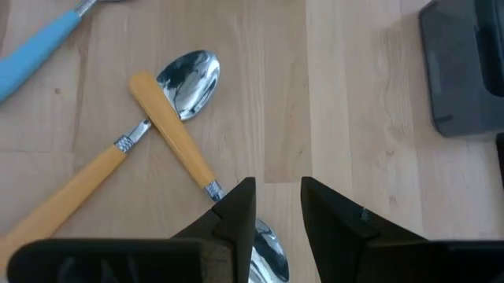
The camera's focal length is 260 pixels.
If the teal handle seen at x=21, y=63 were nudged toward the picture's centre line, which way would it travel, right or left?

right

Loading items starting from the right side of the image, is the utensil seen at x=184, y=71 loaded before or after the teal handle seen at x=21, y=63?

before

